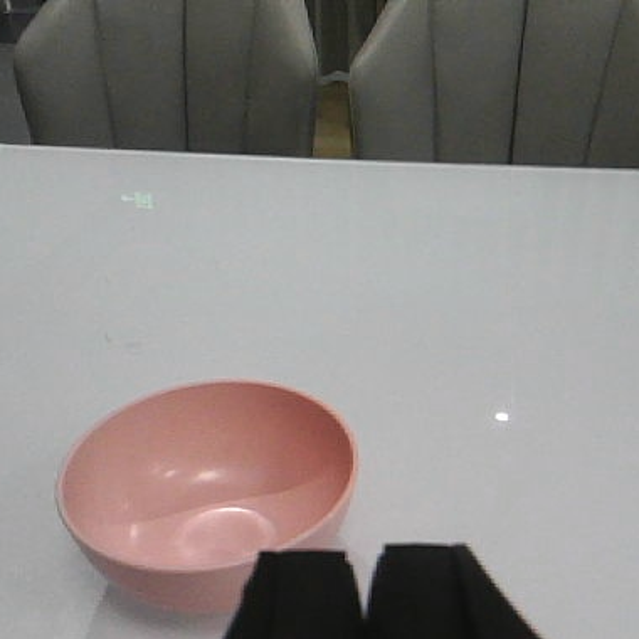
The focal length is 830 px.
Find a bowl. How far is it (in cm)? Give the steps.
Pixel: (209, 475)
Edge pixels: (94, 564), (325, 407)
Span in the image = sqrt((325 - 94)^2 + (564 - 407)^2) = 279 px
Real span ≈ 13.1 cm
Distance = focal length * real span / span in the image = 830 * 13.1 / 279 = 39.0 cm
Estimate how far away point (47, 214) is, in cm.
77.2
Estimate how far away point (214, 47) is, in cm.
131.2
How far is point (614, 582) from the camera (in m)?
0.39
